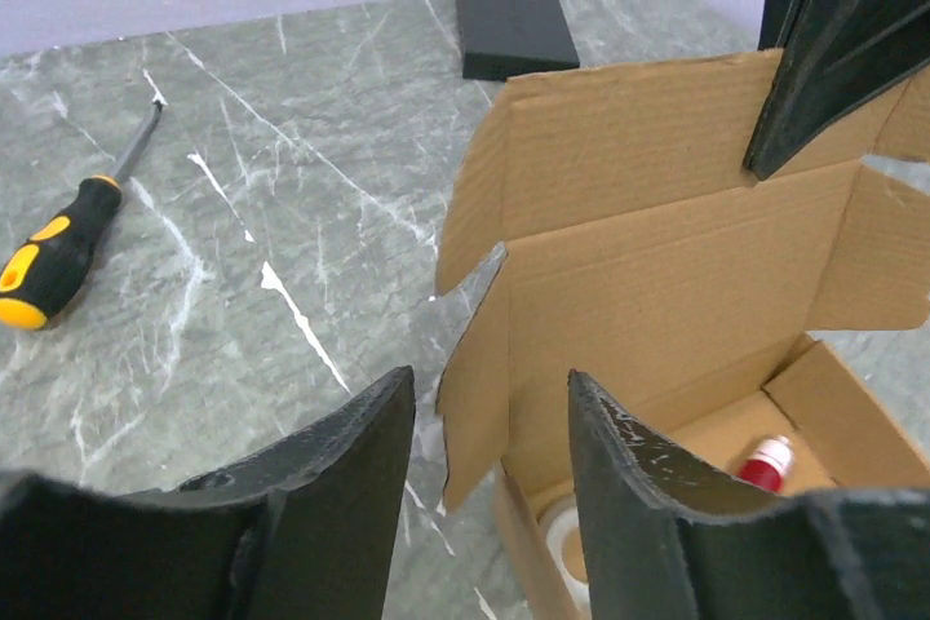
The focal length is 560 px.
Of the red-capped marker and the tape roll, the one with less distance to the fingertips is the tape roll.
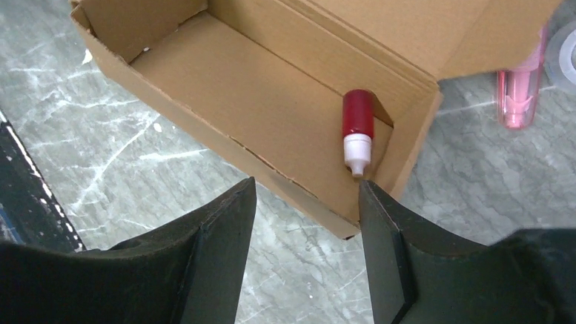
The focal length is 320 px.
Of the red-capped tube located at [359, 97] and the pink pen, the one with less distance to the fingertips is the red-capped tube.
